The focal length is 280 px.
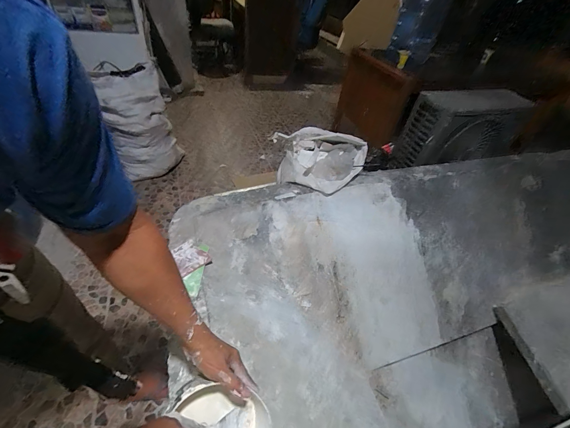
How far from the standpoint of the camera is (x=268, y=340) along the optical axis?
2.587 ft

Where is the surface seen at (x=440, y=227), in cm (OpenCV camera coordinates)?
(69.0, 6.2, 124.9)

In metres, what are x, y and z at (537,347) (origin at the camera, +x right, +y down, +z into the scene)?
(1.058, 0.560, 1.180)

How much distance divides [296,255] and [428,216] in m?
0.624

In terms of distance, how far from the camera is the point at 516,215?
1432 millimetres

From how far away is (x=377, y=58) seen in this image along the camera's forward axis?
188.9 centimetres

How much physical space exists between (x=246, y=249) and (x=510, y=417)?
61.47 inches

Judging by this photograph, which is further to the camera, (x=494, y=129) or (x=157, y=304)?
(x=494, y=129)

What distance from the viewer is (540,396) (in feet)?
4.188

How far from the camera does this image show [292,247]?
1045 millimetres

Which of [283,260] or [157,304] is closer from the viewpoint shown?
[157,304]

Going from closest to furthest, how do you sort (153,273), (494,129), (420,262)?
(153,273) < (420,262) < (494,129)

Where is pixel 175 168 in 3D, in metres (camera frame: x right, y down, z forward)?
(-0.714, -0.299, 1.834)

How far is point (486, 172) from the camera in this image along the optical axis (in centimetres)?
133.9

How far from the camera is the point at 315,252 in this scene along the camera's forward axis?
42.15 inches

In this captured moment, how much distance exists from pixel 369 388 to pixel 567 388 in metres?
0.794

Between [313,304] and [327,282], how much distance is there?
98 mm

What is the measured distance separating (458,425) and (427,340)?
1.559ft

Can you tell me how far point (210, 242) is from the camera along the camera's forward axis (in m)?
0.929

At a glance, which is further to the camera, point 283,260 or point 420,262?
point 420,262

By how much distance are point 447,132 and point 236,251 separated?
1.160 m

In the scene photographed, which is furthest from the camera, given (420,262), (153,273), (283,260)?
(420,262)

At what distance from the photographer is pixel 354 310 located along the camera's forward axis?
1.115 meters
